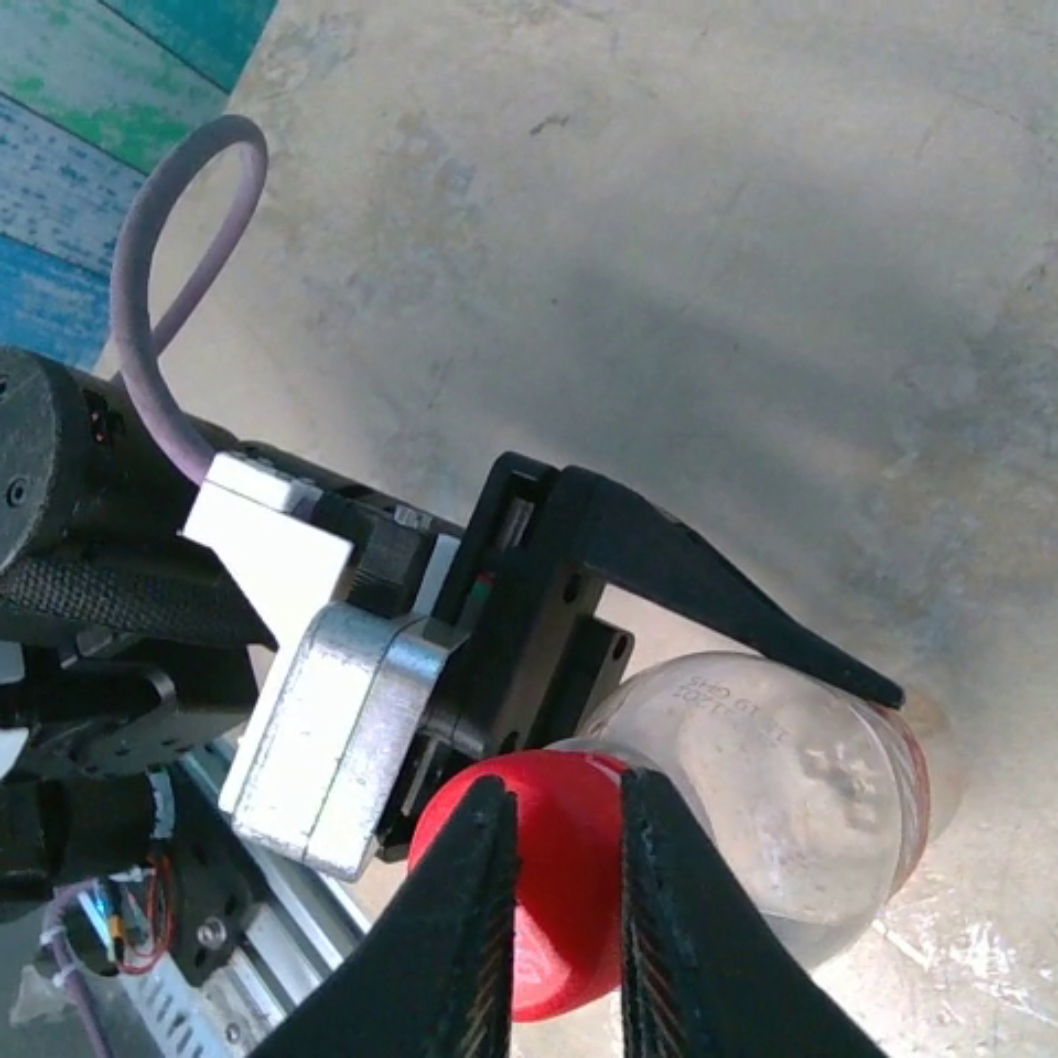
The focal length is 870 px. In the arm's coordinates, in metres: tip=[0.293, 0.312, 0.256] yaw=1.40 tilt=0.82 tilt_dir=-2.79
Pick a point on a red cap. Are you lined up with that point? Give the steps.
Red cap: at (563, 880)
Going straight down, the gripper lands at: (602, 810)
Error right in the image ≈ -0.004 m
Error up in the image ≈ -0.008 m
Image right, in the arm's axes = (cos(yaw), sin(yaw)) = (cos(1.40), sin(1.40)) = (0.170, 0.985)
Image up, in the arm's axes = (-sin(yaw), cos(yaw)) = (-0.985, 0.170)
Move = error right × image right + error up × image up = -0.004 × (0.170, 0.985) + (-0.008) × (-0.985, 0.170) = (0.007, -0.005) m
Goal = tip + move = (0.293, 0.312) + (0.007, -0.005) = (0.300, 0.307) m
Distance to move = √(0.007² + (-0.005)²) = 0.009 m
Lined up (within 0.02 m)? 0.009 < 0.02, so yes
